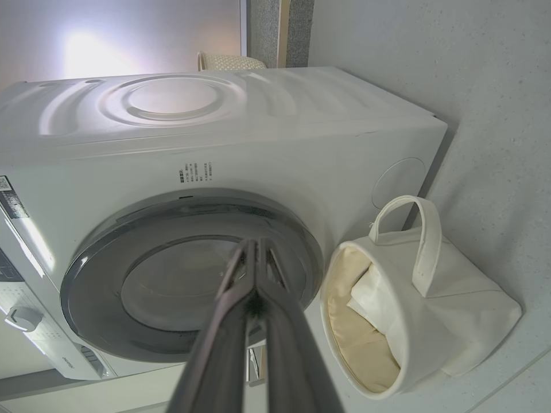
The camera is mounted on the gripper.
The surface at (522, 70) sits 0.33 meters from the camera.
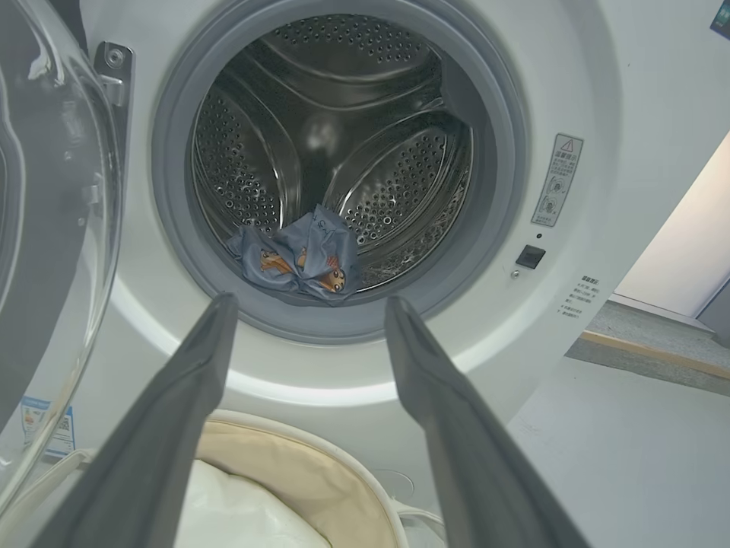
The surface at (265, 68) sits 0.55 meters from the camera.
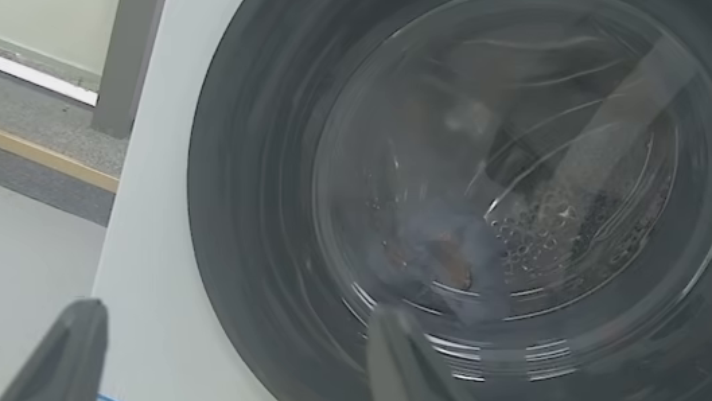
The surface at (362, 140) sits 0.56 meters from the camera.
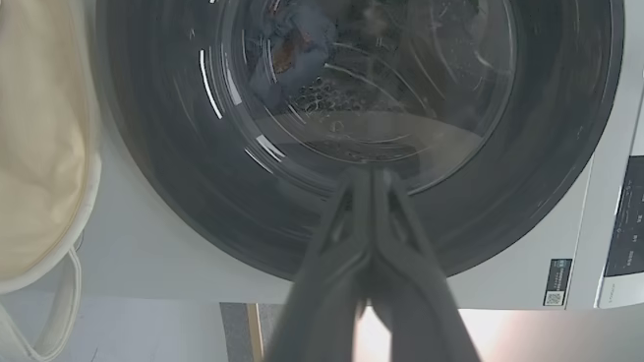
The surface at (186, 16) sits 0.45 meters from the camera.
